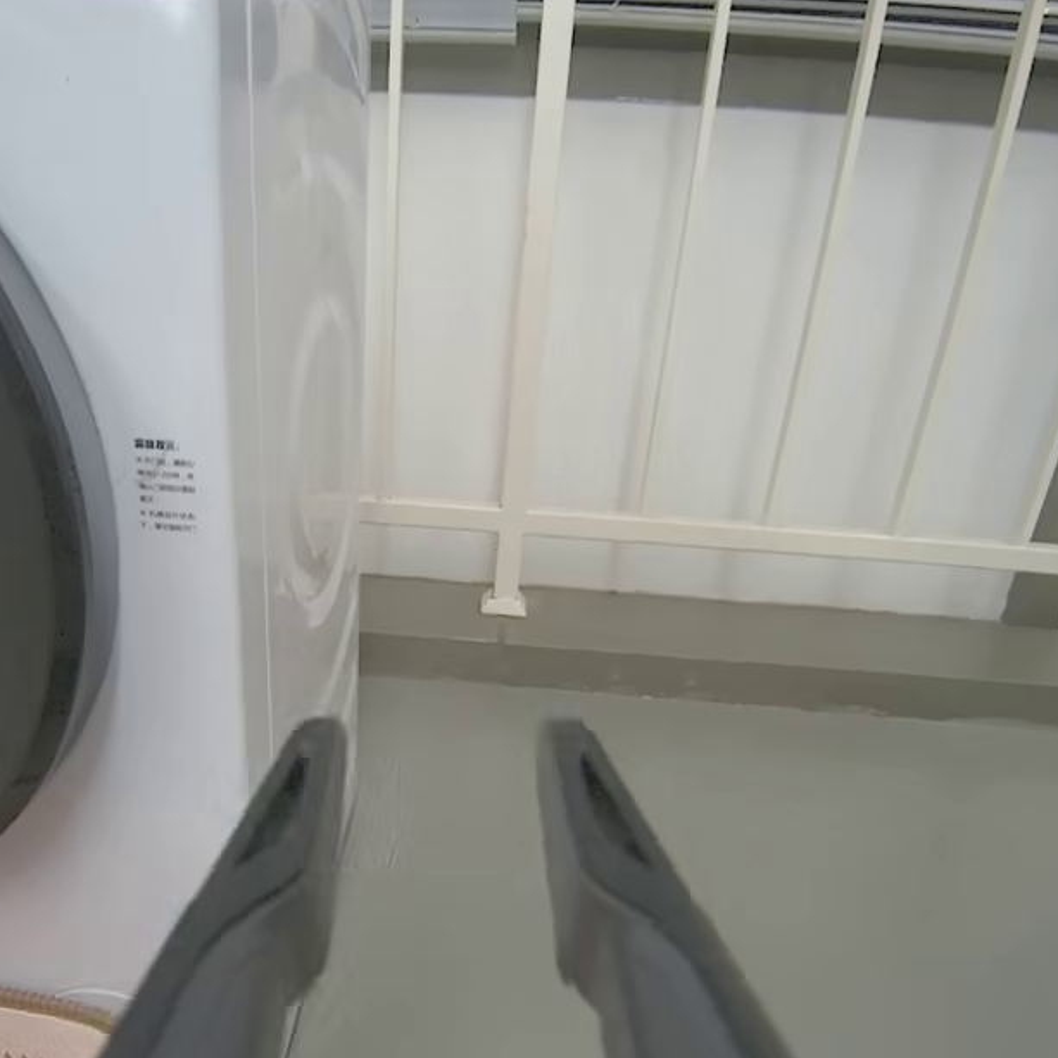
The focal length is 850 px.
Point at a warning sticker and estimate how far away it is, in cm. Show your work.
Location: (164, 465)
Edges: (163, 438), (170, 531)
Apparent span = √((170 − 163)² + (531 − 438)²) = 93 px
Physical span ≈ 4.7 cm
Depth = focal length × physical span ÷ apparent span = 850 × 4.7 ÷ 93 = 43.0 cm
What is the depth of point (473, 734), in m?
1.103
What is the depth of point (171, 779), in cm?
48.9
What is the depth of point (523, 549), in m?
1.416
